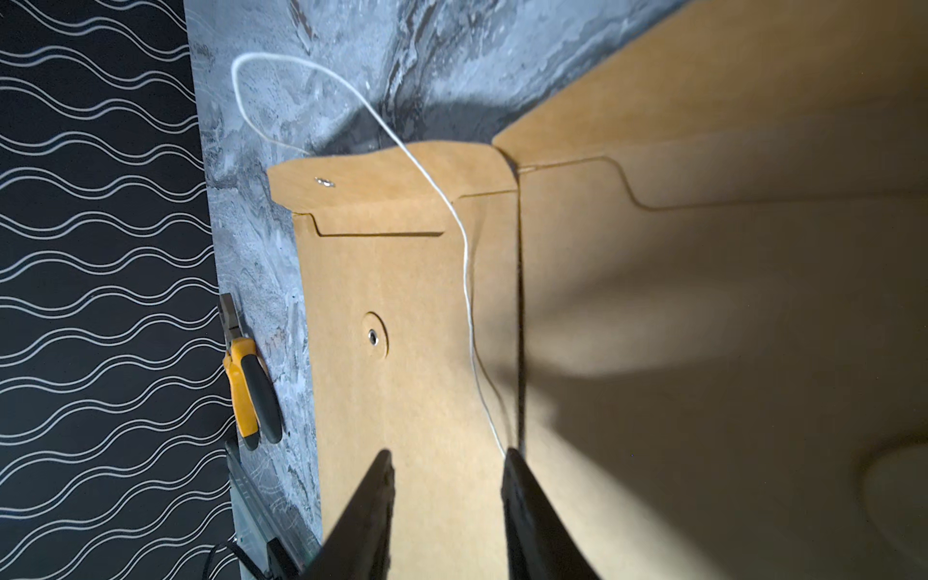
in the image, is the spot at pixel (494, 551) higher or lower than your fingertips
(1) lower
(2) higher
1
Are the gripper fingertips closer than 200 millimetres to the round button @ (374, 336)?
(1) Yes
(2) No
1
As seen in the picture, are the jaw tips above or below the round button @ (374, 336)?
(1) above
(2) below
2
